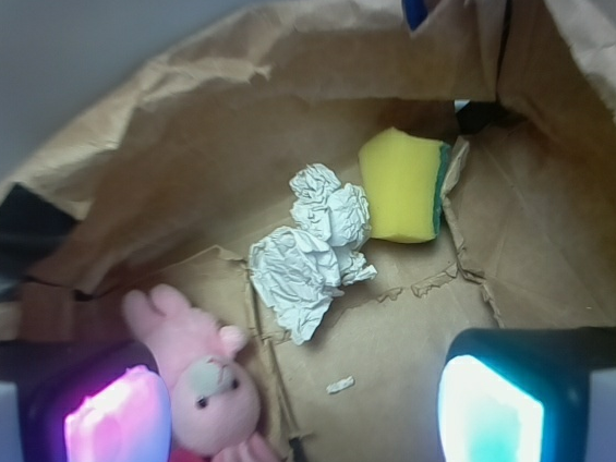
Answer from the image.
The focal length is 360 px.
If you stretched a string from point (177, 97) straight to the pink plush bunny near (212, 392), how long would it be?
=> 11 centimeters
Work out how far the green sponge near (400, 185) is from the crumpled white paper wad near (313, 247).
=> 6 centimeters
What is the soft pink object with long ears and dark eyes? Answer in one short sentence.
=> It is a plush toy bunny.
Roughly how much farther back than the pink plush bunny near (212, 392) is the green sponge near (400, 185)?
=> 3 centimeters
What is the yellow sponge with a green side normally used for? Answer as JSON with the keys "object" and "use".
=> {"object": "sponge", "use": "washing dishes and scrubbing surfaces"}
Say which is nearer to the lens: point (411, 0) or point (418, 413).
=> point (411, 0)
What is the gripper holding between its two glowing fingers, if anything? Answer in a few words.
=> Nothing
